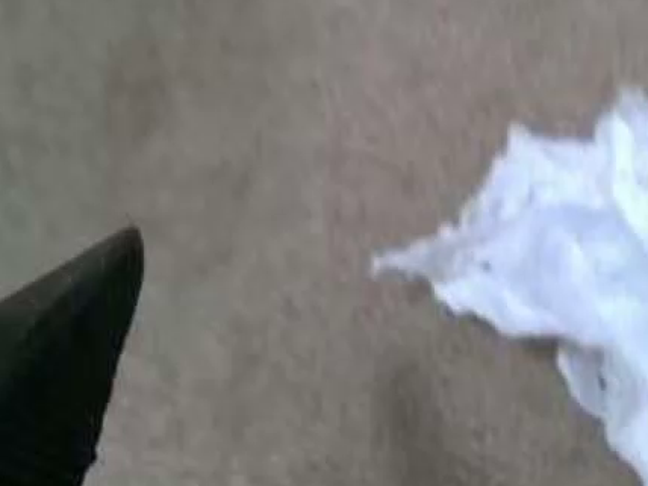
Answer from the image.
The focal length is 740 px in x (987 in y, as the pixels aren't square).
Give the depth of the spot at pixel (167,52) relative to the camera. 213 mm
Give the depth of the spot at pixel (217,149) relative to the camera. 201 mm
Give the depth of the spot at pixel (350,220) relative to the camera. 183 mm
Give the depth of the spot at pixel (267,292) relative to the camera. 186 mm
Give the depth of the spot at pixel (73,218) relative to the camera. 211 mm
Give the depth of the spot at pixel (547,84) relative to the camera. 175 mm
